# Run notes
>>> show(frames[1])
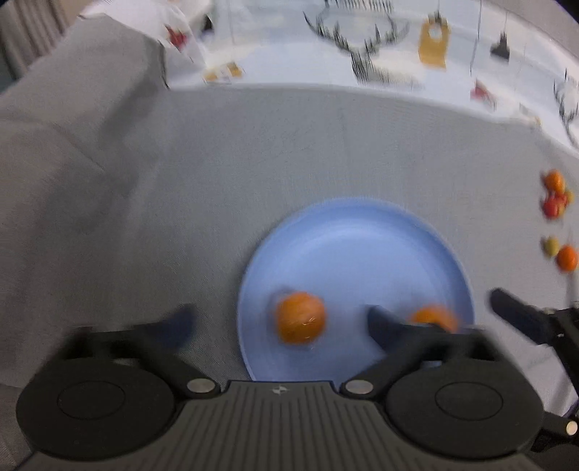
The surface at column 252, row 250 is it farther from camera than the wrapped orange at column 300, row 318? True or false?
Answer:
True
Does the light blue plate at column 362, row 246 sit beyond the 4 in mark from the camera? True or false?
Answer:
True
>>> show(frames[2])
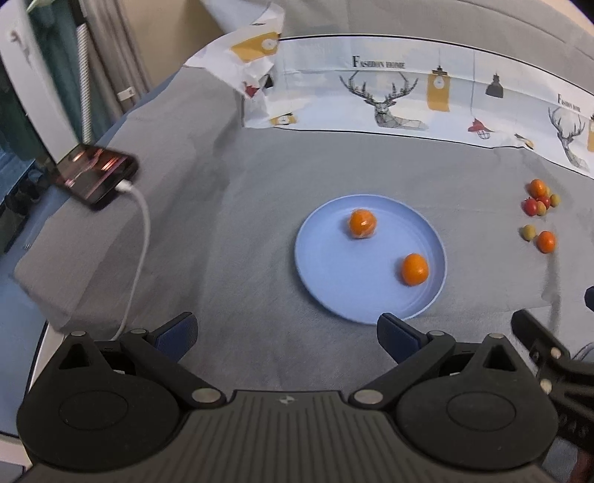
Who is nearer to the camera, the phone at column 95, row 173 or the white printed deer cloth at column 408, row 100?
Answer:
The phone
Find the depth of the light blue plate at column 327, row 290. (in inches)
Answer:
12.7 in
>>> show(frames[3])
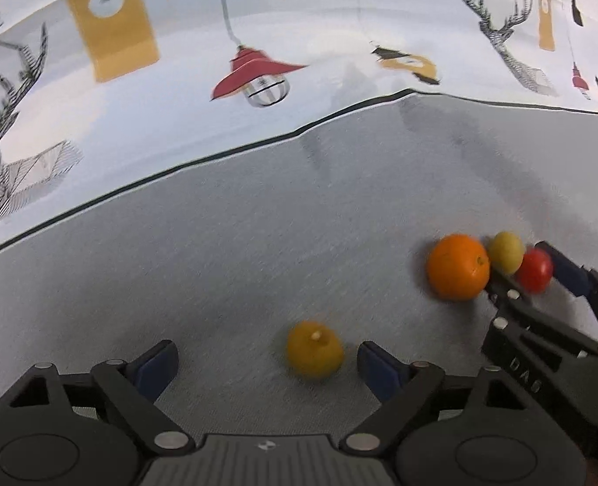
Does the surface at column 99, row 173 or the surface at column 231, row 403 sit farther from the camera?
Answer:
The surface at column 99, row 173
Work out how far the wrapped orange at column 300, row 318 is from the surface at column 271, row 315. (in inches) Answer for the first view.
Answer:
1.1 in
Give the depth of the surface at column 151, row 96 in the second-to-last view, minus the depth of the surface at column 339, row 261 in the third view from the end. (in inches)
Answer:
6.6 in
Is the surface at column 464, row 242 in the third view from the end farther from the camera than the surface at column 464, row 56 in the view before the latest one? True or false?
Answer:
False
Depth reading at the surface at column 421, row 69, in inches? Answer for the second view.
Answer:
19.4 in
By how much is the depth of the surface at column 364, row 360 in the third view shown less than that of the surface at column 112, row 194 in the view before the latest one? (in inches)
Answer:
4.3 in
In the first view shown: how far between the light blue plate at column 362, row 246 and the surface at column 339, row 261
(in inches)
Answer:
1.0 in
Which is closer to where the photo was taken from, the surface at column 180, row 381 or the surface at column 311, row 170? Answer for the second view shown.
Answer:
The surface at column 180, row 381
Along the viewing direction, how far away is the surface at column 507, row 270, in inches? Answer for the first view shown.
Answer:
8.4 in
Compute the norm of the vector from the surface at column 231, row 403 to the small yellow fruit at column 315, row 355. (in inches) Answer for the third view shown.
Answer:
1.8 in
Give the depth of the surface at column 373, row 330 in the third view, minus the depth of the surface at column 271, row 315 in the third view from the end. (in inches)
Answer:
-1.5 in
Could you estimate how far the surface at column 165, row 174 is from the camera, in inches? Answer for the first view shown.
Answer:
10.5 in
